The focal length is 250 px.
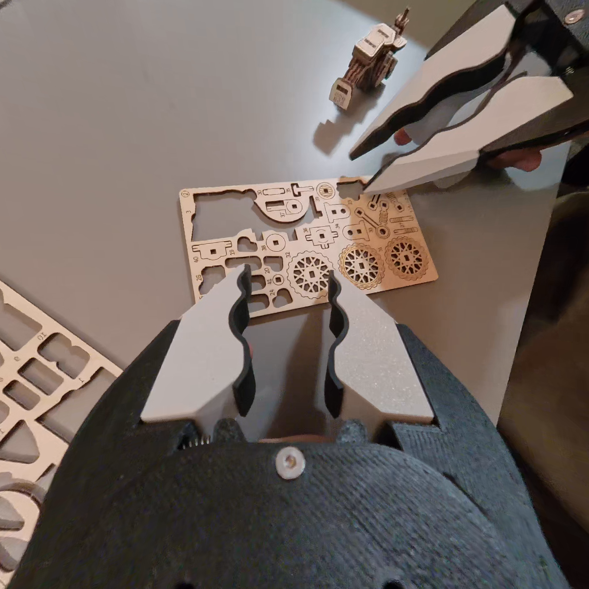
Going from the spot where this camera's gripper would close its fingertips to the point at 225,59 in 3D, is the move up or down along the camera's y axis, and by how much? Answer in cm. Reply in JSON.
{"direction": "up", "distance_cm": 17.2}

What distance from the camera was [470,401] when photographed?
6.6 cm

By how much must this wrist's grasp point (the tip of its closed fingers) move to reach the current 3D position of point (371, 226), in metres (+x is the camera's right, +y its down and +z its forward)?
(0.056, -0.035, 0.028)

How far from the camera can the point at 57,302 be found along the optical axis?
132mm

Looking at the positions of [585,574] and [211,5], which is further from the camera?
[211,5]

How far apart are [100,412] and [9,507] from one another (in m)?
0.11

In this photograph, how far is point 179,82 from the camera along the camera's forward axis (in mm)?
182

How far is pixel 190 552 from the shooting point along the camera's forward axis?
0.04 m

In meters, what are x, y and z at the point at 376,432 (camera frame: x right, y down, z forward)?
(0.022, 0.037, 0.065)

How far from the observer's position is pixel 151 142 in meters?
0.17

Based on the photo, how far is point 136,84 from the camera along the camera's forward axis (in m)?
0.17

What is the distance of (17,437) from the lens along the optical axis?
0.373ft

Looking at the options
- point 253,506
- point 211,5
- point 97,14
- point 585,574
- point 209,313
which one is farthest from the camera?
point 211,5

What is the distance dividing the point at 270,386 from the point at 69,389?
98 mm

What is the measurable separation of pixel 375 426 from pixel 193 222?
0.15 meters

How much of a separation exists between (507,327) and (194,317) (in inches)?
8.43

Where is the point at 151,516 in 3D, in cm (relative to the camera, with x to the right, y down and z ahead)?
(-2.5, 3.9, 4.3)

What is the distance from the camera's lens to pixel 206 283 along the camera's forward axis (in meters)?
0.15

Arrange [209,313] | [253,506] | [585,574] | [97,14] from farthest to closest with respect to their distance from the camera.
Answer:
1. [97,14]
2. [585,574]
3. [209,313]
4. [253,506]

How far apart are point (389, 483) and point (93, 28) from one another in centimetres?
31.2

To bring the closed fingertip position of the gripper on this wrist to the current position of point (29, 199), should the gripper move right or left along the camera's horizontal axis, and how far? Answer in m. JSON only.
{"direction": "left", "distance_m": 0.153}

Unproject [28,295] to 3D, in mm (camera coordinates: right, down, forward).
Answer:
(-140, 1, 130)

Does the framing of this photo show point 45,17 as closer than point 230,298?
No

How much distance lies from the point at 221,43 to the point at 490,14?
18.5 centimetres

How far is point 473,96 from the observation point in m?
0.16

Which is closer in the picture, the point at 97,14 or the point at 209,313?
the point at 209,313

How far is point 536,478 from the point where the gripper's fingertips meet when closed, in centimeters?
21.9
